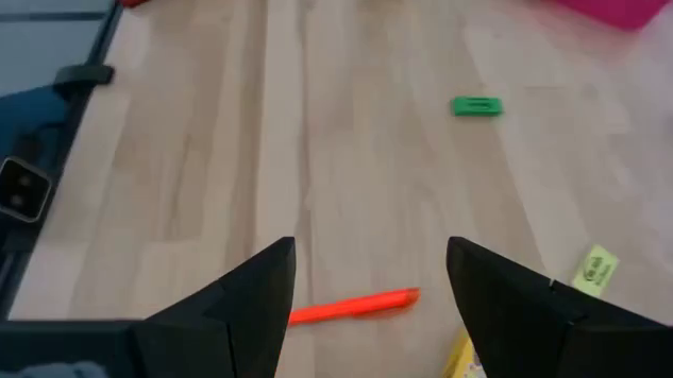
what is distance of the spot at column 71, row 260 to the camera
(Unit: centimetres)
approximately 28.0 cm
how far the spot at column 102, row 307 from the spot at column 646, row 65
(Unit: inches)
approximately 23.0 in
